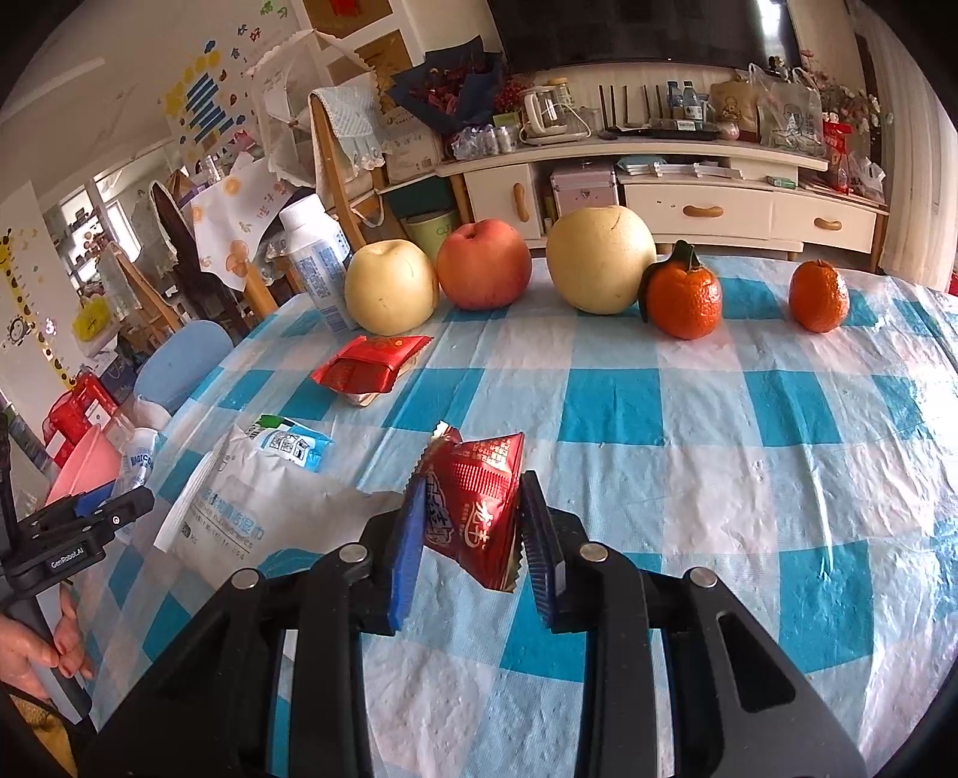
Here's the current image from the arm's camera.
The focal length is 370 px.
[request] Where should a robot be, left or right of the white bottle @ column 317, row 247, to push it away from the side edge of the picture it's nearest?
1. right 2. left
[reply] 2.
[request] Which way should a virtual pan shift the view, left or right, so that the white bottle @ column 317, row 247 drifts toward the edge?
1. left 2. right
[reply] 2.
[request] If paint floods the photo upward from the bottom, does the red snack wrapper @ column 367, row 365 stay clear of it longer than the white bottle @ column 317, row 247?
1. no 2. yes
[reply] 1.
